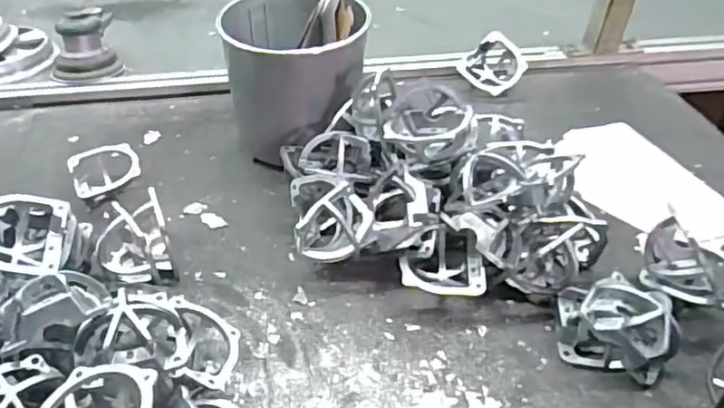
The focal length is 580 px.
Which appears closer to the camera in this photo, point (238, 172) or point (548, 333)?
point (548, 333)

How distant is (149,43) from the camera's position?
1.093 metres

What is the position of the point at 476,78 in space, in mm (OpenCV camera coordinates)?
(171, -193, 914)

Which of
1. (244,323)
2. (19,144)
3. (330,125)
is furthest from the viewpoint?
(19,144)

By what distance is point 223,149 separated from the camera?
0.774m

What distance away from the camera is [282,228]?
25.94 inches

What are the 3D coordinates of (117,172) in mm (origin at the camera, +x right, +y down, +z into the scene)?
(-310, -39, 702)

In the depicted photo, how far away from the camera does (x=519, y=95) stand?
35.39 inches

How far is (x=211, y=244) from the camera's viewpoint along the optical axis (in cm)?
64.0

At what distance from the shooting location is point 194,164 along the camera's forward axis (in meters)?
0.753

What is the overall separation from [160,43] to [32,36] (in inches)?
9.45

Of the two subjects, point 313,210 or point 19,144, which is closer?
point 313,210

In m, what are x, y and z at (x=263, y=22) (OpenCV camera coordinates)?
(-0.133, -0.244, 0.760)

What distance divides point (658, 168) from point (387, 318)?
1.432ft

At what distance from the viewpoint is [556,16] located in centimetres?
114.1

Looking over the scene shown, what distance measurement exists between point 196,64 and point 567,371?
34.03 inches

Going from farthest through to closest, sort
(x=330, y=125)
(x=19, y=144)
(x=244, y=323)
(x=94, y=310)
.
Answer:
(x=19, y=144)
(x=330, y=125)
(x=244, y=323)
(x=94, y=310)

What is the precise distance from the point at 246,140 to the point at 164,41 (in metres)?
0.505

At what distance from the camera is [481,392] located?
525 millimetres

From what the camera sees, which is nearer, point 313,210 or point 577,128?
point 313,210

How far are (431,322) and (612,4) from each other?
2.034 feet

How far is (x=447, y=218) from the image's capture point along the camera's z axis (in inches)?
23.89

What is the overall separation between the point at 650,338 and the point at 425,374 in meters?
0.187
